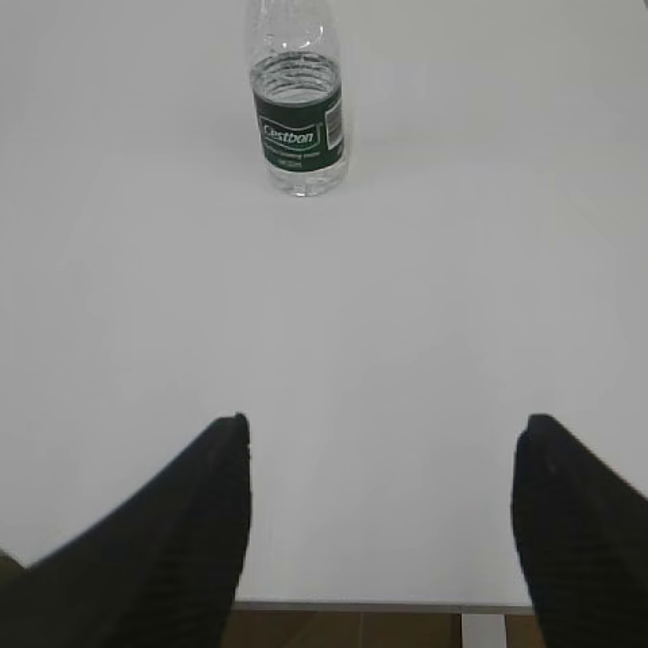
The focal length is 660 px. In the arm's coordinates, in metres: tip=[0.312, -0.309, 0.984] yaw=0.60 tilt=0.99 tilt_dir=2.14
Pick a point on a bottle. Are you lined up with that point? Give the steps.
Bottle: pixel (293, 46)
Going straight down, the gripper lands at: (352, 615)
Gap right in the picture ≈ -0.038 m
Gap up in the picture ≈ 0.304 m
Picture right, in the arm's axes = (cos(yaw), sin(yaw)) = (cos(0.60), sin(0.60)) = (0.825, 0.565)
Picture up, in the arm's axes = (-sin(yaw), cos(yaw)) = (-0.565, 0.825)
Move = gap right × picture right + gap up × picture up = -0.038 × (0.825, 0.565) + 0.304 × (-0.565, 0.825) = (-0.203, 0.229) m
Goal = tip + move = (0.312, -0.309) + (-0.203, 0.229) = (0.109, -0.080) m
Distance to move = √((-0.203)² + 0.229²) = 0.306 m
Lined up (within 0.02 m)? 0.306 ≥ 0.02, so no
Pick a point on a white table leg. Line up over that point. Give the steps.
White table leg: pixel (482, 628)
Going straight down, the gripper lands at: (352, 615)
Gap right in the picture ≈ 0.062 m
Gap up in the picture ≈ -0.006 m
Picture right, in the arm's axes = (cos(yaw), sin(yaw)) = (cos(0.60), sin(0.60)) = (0.825, 0.565)
Picture up, in the arm's axes = (-sin(yaw), cos(yaw)) = (-0.565, 0.825)
Move = gap right × picture right + gap up × picture up = 0.062 × (0.825, 0.565) + (-0.006) × (-0.565, 0.825) = (0.055, 0.030) m
Goal = tip + move = (0.312, -0.309) + (0.055, 0.030) = (0.367, -0.279) m
Distance to move = √(0.055² + 0.030²) = 0.063 m
Lined up before the move (within 0.02 m)? 0.063 ≥ 0.02, so no
